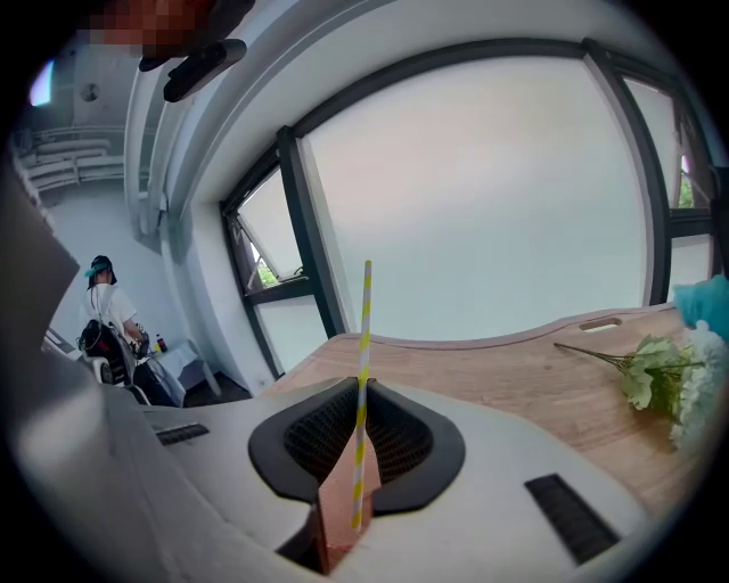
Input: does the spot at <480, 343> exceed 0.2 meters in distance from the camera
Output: Yes
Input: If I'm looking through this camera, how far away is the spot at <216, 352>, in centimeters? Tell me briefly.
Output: The spot at <216, 352> sits 144.0 centimeters from the camera.
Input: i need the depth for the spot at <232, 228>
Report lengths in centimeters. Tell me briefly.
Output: The depth of the spot at <232, 228> is 118.0 centimeters.
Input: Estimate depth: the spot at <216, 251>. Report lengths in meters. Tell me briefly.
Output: The spot at <216, 251> sits 1.112 meters from the camera.
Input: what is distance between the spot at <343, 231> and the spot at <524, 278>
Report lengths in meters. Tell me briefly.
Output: Measured in 3D, the distance from the spot at <343, 231> to the spot at <524, 278> is 0.804 meters.
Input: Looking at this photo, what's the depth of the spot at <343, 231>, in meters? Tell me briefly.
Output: The spot at <343, 231> sits 0.809 meters from the camera.
